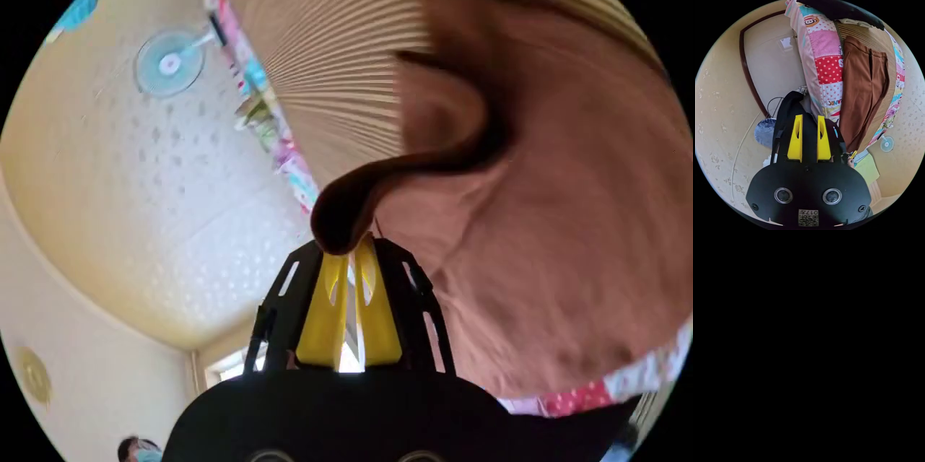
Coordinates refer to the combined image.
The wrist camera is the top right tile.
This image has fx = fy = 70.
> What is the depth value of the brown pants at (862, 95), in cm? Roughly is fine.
Approx. 31 cm
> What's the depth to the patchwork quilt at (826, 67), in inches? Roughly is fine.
Approx. 9 in
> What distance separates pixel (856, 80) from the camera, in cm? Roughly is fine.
Approx. 26 cm
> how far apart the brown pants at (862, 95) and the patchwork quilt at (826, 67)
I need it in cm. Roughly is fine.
Approx. 26 cm
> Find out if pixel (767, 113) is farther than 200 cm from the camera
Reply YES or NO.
NO
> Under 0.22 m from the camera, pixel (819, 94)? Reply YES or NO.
NO
